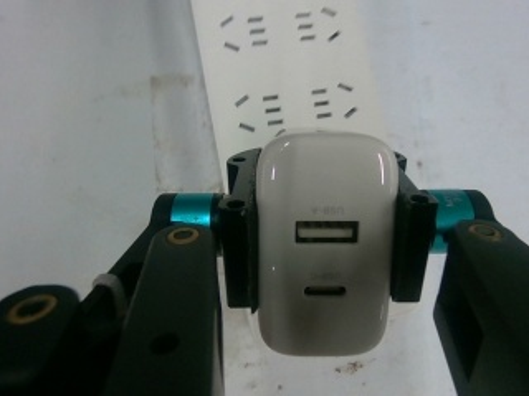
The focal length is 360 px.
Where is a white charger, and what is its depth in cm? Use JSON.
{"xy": [326, 185], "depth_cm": 8.8}
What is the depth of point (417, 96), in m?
0.220
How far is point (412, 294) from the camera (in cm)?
9.3
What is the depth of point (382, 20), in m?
0.222
